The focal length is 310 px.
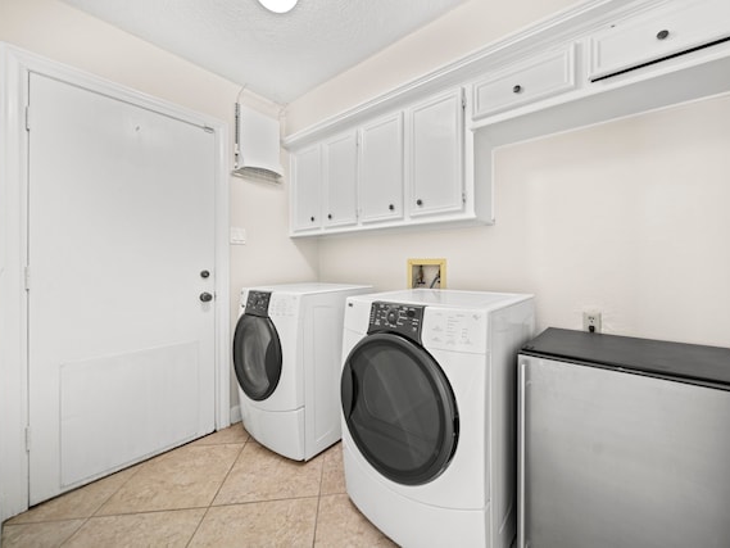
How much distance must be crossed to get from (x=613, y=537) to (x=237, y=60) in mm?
3058

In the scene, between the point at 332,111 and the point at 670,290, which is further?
the point at 332,111

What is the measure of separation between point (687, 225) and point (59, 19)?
10.4ft

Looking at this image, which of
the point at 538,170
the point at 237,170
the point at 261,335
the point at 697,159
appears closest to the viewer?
the point at 697,159

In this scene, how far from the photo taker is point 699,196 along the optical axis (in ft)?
3.92

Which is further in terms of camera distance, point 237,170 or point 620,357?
point 237,170

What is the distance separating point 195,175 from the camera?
2121 millimetres

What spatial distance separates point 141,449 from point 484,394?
2045 millimetres

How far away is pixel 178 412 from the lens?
6.73 feet

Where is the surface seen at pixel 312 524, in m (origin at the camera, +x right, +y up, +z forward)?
(-0.23, -1.12, 1.39)

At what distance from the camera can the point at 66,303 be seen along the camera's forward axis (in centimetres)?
167

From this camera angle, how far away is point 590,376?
945mm

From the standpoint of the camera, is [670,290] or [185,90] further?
[185,90]

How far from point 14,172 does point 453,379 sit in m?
2.17

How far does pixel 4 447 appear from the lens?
1503 mm

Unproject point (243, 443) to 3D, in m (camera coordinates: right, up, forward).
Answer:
(-0.80, -1.12, 2.07)

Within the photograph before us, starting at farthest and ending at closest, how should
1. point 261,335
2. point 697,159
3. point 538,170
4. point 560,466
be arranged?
point 261,335, point 538,170, point 697,159, point 560,466

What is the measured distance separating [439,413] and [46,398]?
6.36ft

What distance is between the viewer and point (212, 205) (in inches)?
86.4

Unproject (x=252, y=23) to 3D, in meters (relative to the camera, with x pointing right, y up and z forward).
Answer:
(-0.65, 1.46, 1.82)

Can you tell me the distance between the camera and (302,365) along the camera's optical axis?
1.78 meters

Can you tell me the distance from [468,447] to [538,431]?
0.25 m

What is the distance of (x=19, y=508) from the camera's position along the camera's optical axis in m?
1.52
